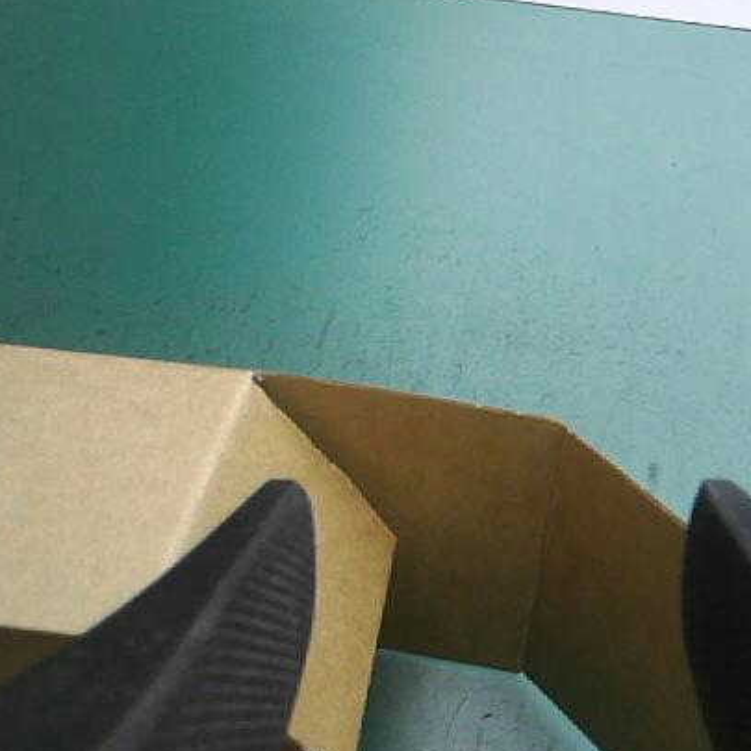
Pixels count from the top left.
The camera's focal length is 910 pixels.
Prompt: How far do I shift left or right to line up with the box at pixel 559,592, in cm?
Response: 2.8 centimetres to the right

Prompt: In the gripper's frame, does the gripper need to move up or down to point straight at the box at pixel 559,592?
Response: down

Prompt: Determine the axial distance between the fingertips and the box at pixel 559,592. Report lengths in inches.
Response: 8.1 inches

